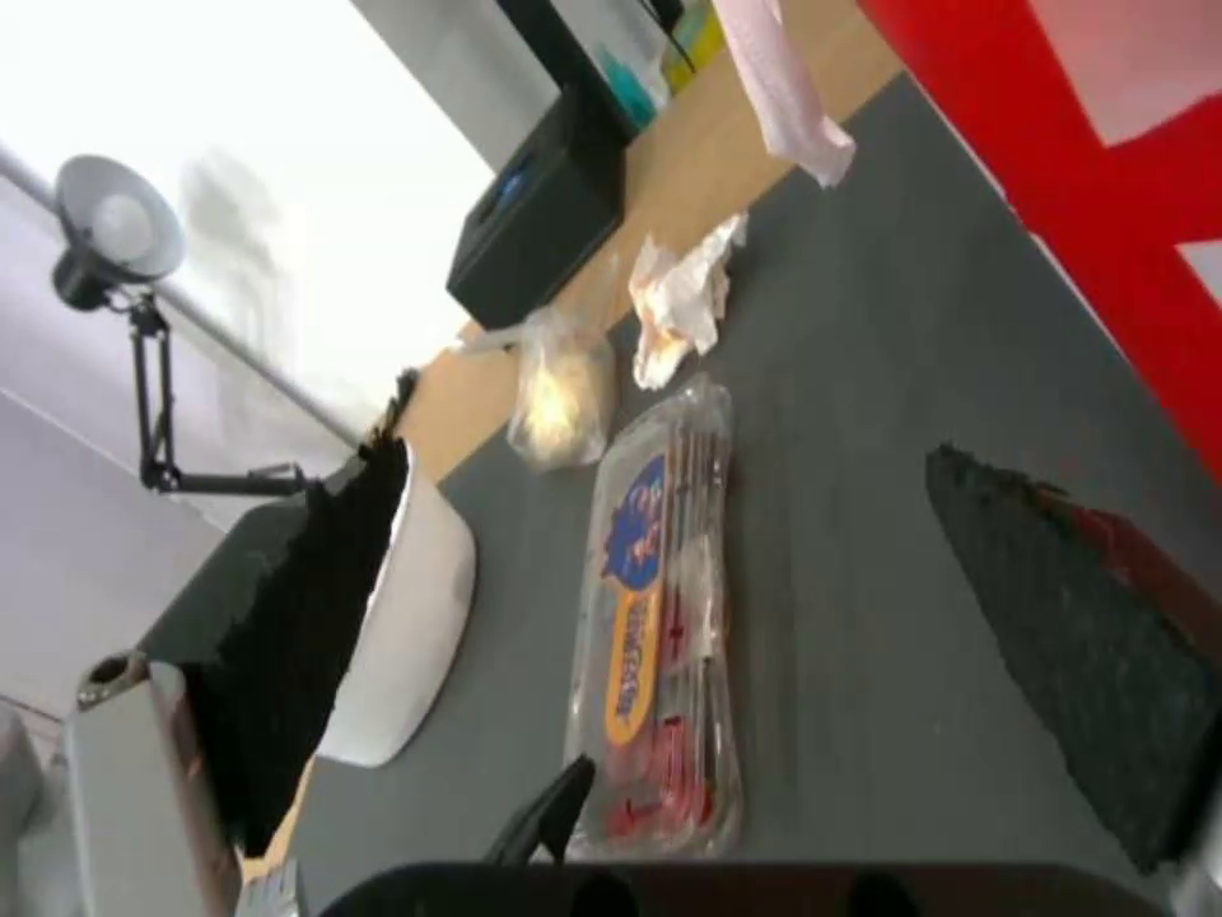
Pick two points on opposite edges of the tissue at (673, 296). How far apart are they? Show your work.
True size ≈ 6.9 cm
Edge pixels: (629, 284), (724, 310)
Apparent size = √((724 − 629)² + (310 − 284)²) = 98 px
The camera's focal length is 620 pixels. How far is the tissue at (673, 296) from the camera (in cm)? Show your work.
Distance from the camera = focal length × true size ÷ apparent size = 620 × 6.9 ÷ 98 = 43.7 cm
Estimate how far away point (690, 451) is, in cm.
35.5
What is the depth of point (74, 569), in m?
1.065
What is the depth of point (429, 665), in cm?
49.2
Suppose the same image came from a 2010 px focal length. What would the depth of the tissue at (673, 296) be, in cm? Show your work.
Distance from the camera = focal length × true size ÷ apparent size = 2010 × 6.9 ÷ 98 = 141.5 cm
